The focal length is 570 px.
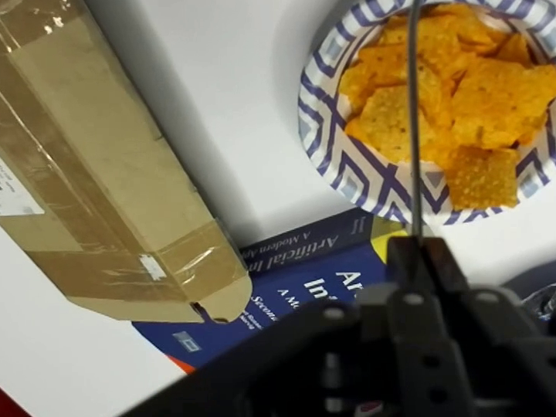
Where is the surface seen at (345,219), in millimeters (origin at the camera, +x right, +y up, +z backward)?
(47, -8, -387)

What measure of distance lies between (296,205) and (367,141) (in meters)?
0.08

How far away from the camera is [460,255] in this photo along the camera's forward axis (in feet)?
1.32

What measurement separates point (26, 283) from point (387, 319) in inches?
18.49

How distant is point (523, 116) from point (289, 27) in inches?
5.31

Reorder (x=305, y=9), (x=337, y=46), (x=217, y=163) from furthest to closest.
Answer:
1. (x=217, y=163)
2. (x=305, y=9)
3. (x=337, y=46)

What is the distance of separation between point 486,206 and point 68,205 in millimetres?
246

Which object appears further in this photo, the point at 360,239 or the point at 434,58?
the point at 360,239

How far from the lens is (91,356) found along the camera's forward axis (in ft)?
1.91

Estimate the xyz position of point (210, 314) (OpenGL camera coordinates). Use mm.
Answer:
(-47, -74, -398)

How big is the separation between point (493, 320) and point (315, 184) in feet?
0.89

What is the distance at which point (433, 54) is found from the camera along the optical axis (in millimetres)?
290

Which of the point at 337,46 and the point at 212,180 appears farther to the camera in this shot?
the point at 212,180

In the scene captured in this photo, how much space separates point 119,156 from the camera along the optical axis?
1.034ft

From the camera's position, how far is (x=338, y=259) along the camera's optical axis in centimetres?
36.8

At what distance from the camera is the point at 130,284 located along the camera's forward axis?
15.43 inches

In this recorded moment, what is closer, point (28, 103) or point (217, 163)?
point (28, 103)

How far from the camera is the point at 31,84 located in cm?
28.3

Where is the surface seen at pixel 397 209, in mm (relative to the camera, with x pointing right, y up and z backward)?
(72, -1, -338)

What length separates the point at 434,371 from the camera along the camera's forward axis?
0.09 m

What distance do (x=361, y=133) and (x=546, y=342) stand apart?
0.24 m

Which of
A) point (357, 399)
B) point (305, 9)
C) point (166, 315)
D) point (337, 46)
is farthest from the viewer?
point (166, 315)

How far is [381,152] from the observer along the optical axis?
32.7 cm
